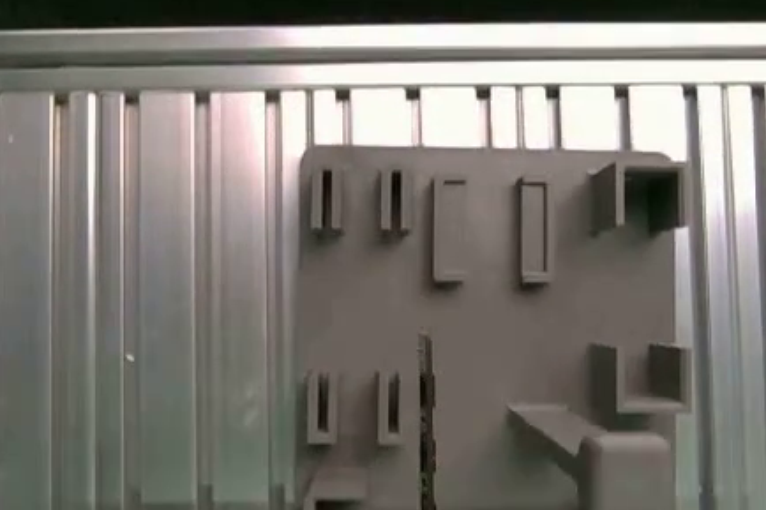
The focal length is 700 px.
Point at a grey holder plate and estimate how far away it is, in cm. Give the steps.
Position in the image: (532, 260)
Opposite edges: (297, 349), (685, 351)
Size in pixels = sqrt((685 - 297)^2 + (351 - 349)^2) = 388 px
Actual size: about 20.1 cm
Distance = focal length * actual size / size in pixels = 700 * 20.1 / 388 = 36.3 cm
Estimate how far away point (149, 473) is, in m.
0.38
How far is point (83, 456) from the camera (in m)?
0.38
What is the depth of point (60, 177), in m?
0.39
